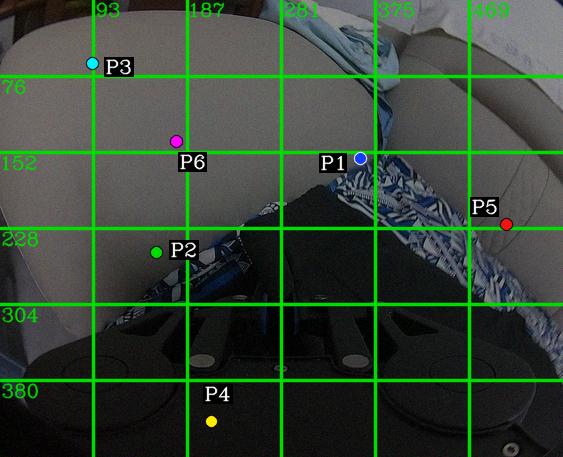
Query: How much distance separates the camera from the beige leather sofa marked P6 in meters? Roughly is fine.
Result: Approx. 0.18 m.
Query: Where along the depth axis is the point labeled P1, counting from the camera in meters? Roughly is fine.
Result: Approx. 0.41 m.
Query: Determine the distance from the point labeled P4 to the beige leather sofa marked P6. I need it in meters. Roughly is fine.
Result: Approx. 0.18 m.
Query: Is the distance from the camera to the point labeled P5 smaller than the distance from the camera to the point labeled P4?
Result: No.
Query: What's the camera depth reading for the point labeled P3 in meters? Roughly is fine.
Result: Approx. 0.14 m.
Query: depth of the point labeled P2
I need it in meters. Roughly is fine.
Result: Approx. 0.17 m.
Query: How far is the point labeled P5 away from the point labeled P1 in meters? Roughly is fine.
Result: Approx. 0.34 m.
